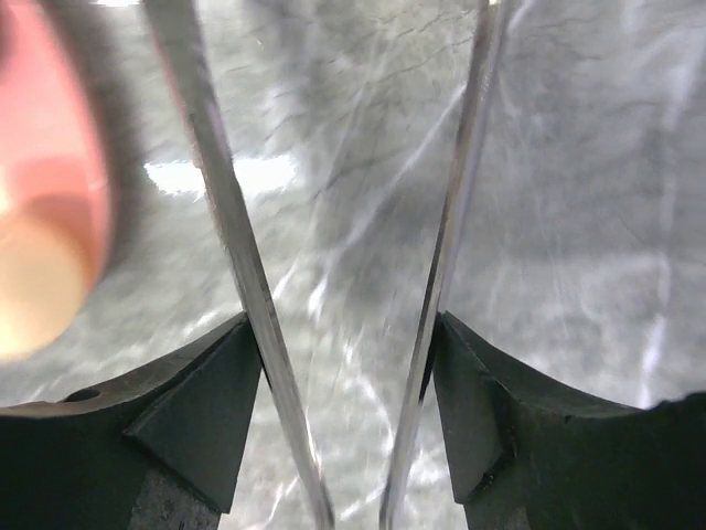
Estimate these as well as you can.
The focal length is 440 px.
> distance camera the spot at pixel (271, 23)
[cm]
12.7
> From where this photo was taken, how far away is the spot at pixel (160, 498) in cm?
7.5
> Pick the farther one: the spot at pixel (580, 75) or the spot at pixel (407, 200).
spot at pixel (407, 200)
